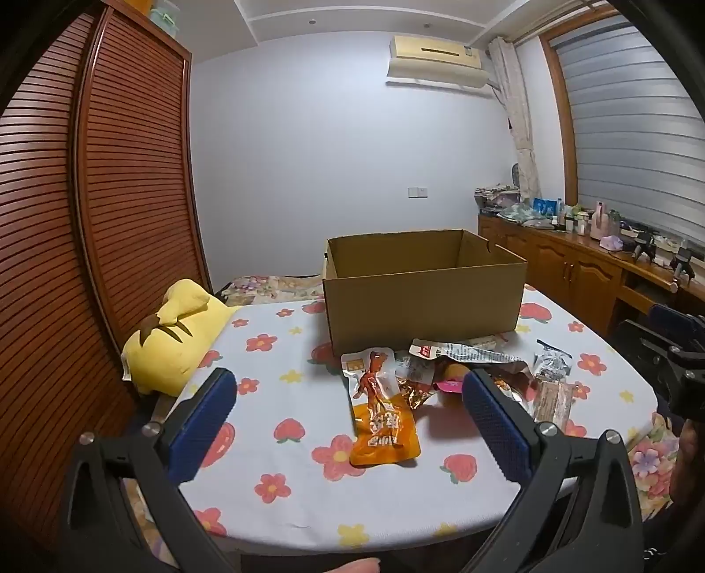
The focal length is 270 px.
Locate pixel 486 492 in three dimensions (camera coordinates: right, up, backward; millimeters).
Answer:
(121, -177, -169)

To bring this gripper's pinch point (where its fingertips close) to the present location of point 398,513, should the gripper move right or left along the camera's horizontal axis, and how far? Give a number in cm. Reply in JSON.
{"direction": "right", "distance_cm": 4.0}

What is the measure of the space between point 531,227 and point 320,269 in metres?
1.726

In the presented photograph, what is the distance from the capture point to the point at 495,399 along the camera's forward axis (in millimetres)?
81

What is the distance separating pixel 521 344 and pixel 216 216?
2341 millimetres

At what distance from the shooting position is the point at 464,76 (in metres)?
1.591

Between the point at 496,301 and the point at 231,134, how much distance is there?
7.574 feet

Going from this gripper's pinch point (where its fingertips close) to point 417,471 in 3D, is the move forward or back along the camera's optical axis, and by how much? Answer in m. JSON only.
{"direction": "forward", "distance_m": 0.075}

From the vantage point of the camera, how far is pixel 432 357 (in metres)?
0.313

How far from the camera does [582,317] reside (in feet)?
3.611

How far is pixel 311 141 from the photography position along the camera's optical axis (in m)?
1.913

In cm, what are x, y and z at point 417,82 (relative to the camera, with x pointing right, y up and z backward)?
(57.6, 180.4, -175.1)

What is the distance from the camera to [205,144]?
1814 mm

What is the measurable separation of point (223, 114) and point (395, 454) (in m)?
2.506

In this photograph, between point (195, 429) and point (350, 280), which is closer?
point (195, 429)

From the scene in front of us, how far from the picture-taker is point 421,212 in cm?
220.2

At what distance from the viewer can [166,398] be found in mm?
541

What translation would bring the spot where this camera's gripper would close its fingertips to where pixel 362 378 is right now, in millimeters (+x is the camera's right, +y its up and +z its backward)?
(14, -68, -183)

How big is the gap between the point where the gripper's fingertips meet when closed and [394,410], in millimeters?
165

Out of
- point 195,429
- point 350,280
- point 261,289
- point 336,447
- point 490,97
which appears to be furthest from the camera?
point 490,97

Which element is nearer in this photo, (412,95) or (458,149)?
(412,95)

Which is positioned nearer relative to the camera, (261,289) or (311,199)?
(261,289)

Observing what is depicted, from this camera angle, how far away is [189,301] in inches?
26.26

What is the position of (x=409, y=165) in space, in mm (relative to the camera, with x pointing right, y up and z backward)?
(485, 1057, -2042)

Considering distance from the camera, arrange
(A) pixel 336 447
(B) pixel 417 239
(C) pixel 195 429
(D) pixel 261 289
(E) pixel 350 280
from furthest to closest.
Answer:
(D) pixel 261 289 → (B) pixel 417 239 → (E) pixel 350 280 → (A) pixel 336 447 → (C) pixel 195 429

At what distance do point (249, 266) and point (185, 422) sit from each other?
2362 mm

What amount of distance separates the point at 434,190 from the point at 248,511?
7.809 ft
